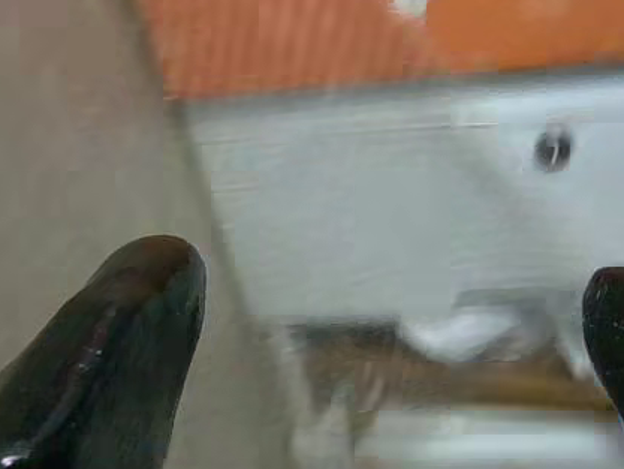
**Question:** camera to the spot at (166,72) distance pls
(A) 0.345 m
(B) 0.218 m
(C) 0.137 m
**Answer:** A

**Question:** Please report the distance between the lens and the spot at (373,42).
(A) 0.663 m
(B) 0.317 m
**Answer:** B

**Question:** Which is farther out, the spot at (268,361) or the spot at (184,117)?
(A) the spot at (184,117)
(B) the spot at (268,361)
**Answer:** B

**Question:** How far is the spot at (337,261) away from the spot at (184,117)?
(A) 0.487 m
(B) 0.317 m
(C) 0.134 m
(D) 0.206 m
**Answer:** C

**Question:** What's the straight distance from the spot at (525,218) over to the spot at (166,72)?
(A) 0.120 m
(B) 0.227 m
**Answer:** B

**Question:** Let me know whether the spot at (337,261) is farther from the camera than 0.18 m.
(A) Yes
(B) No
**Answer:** A

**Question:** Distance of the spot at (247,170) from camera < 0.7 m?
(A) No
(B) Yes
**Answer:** B

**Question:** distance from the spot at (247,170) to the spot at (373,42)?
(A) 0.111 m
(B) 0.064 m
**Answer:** A

